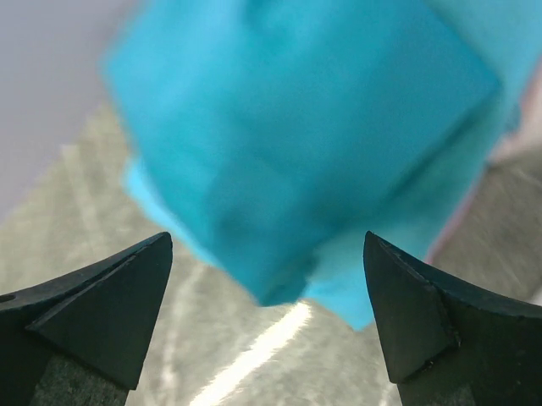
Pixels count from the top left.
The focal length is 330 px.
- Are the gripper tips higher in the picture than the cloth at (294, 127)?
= no
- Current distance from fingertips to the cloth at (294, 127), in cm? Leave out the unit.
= 6.3
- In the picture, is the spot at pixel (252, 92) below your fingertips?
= no
